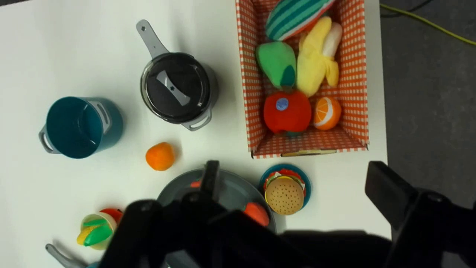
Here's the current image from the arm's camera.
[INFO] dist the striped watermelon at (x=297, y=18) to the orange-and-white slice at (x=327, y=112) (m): 0.16
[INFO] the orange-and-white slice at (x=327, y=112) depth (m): 0.46
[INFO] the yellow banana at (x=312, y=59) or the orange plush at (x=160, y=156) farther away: orange plush
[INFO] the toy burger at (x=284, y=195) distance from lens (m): 0.48
